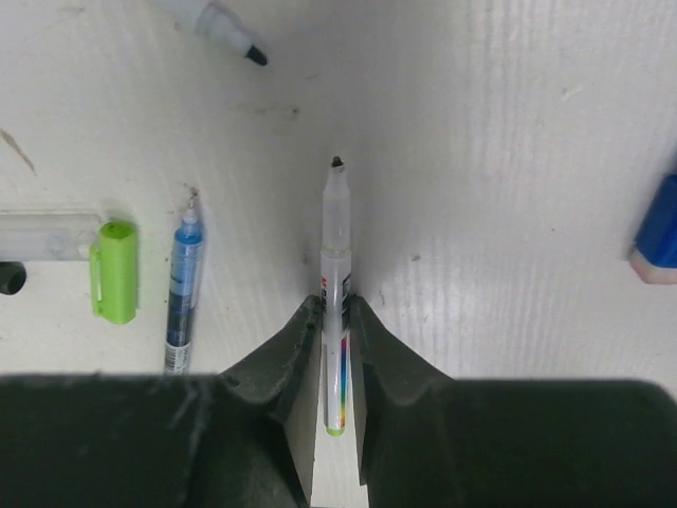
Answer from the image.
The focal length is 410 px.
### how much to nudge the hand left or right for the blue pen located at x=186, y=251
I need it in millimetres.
49mm to the left

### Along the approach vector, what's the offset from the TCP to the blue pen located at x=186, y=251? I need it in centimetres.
0.5cm

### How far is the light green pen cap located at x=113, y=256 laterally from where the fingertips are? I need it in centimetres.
7.4cm to the left

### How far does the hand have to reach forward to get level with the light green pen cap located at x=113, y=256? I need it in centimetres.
0.5cm

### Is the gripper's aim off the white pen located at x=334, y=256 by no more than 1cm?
no

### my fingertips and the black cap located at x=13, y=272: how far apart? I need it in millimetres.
122mm

